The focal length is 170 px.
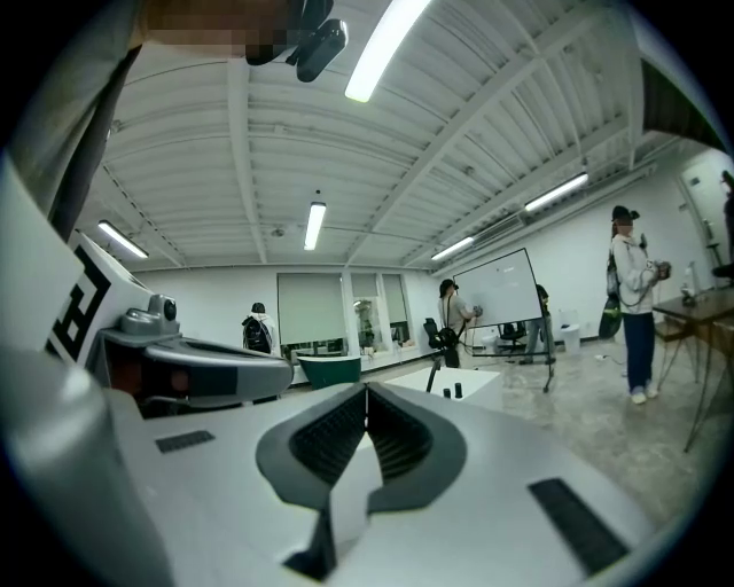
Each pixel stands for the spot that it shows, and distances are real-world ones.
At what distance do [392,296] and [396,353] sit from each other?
5.065 feet

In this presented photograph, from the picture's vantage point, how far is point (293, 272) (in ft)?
12.23

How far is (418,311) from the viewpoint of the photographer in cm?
483.0

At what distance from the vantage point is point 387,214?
244.0 cm

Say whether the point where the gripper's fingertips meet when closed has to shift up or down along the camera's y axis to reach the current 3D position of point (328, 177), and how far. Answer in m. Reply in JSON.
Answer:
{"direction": "up", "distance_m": 1.484}

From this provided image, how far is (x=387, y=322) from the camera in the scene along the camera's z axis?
4434 millimetres

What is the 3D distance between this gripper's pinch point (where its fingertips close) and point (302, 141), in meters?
2.06

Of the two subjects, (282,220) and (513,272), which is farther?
(282,220)

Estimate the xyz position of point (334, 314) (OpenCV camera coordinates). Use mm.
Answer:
(-789, 428, 3997)

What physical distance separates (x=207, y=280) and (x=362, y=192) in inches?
138.73

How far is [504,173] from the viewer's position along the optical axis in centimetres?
181.1

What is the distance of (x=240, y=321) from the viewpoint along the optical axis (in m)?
3.02

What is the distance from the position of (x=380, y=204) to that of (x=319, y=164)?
1.12 m

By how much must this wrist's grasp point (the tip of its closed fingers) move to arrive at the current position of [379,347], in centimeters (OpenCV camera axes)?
(28.6, 126.1, 420.3)

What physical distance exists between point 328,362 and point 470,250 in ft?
13.77

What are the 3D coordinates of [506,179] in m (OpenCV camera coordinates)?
(2.096, -1.778, 1.917)

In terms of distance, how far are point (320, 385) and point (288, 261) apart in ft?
8.50

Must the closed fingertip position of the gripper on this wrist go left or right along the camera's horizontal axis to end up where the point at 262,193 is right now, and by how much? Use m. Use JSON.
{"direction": "left", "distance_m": 1.333}

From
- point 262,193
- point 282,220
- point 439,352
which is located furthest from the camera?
point 439,352

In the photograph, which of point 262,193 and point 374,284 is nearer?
point 262,193

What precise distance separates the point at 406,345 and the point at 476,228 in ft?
10.97

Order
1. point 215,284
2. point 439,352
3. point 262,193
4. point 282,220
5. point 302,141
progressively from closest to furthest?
point 302,141 → point 262,193 → point 282,220 → point 215,284 → point 439,352

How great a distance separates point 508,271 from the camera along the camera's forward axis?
1.89 meters

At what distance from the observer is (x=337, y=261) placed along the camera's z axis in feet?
13.06

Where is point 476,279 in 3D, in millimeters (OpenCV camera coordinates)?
(1602, -256, 2317)

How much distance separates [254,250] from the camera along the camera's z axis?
308.5 cm

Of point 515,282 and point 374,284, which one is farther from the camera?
point 374,284
